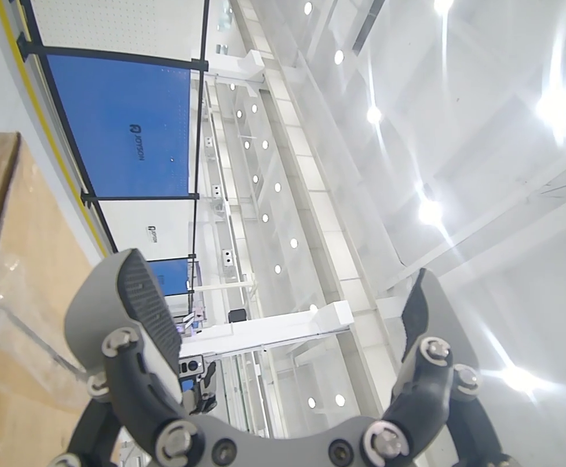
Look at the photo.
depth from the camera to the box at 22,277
Around 16.7 centimetres
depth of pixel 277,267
Around 771.5 centimetres
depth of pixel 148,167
Around 265.3 centimetres
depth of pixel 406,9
Around 500.6 centimetres
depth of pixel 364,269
Around 600.0 centimetres
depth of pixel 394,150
Around 545.6 centimetres
